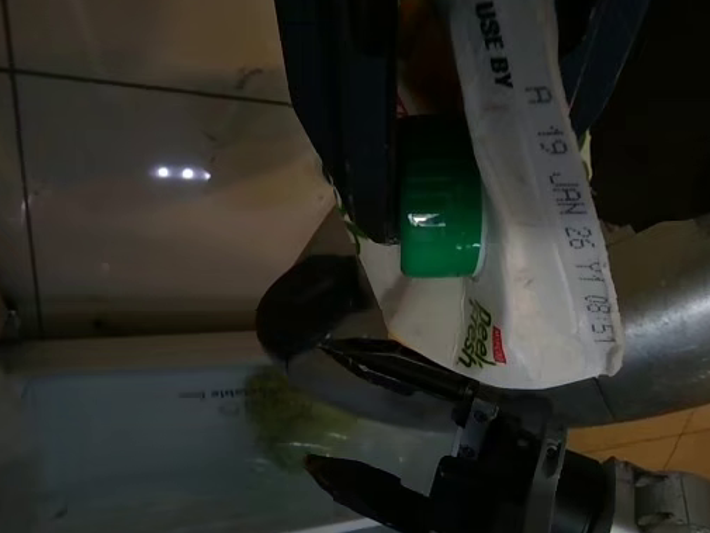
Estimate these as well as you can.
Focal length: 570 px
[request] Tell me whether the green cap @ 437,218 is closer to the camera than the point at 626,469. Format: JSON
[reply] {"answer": true}
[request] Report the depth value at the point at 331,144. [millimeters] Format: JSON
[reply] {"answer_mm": 79}
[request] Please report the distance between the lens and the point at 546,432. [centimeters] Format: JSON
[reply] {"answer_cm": 25}
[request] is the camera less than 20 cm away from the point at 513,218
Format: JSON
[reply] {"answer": true}
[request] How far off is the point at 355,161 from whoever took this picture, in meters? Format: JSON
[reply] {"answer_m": 0.08}
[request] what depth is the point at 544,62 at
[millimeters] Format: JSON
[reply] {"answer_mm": 65}
